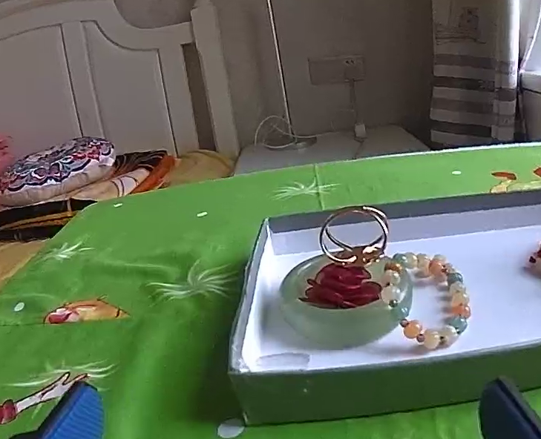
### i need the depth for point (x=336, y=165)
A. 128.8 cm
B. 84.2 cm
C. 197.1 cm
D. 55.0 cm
D

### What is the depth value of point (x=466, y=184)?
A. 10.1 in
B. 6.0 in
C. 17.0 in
C

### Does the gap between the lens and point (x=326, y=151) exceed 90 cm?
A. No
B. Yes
B

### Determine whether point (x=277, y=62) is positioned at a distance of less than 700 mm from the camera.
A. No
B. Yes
A

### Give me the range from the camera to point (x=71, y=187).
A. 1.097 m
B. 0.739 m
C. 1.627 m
A

